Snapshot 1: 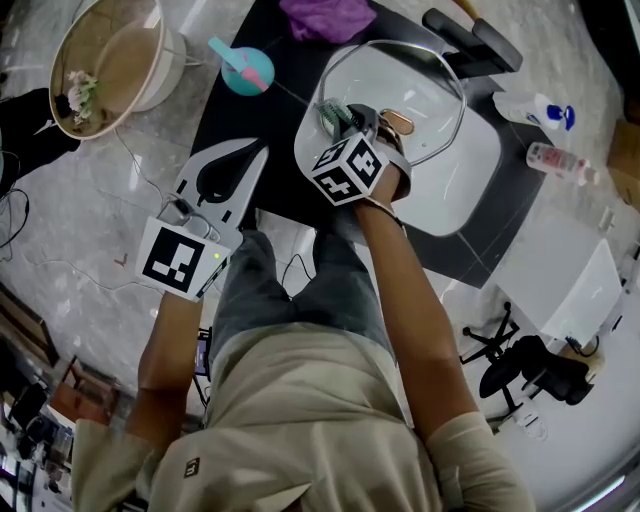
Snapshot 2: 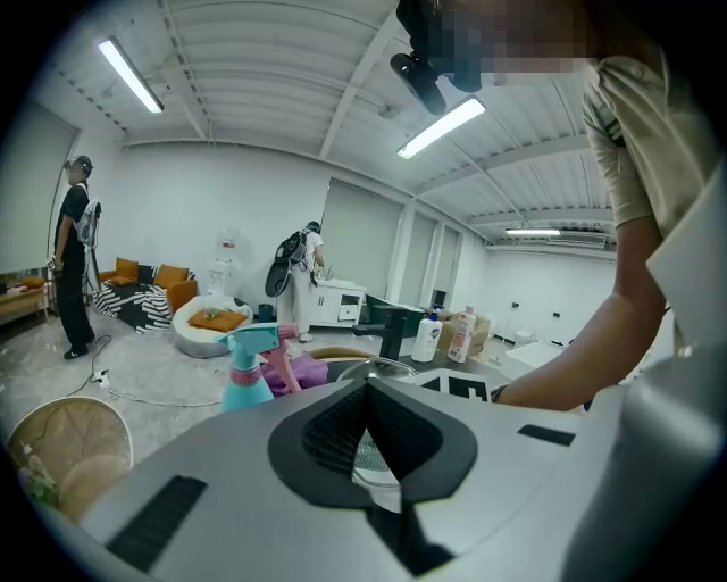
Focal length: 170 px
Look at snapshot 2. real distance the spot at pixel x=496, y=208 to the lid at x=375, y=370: 13 ft
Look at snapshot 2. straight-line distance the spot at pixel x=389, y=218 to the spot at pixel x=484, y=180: 6 ft
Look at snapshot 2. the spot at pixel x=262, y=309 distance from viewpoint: 7 ft
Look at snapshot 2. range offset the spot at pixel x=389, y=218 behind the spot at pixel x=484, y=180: 4 ft
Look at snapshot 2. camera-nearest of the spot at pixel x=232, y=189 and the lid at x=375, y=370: the lid at x=375, y=370
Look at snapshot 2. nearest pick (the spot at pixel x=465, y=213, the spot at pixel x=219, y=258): the spot at pixel x=219, y=258
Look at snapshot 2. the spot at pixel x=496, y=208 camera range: 9 ft
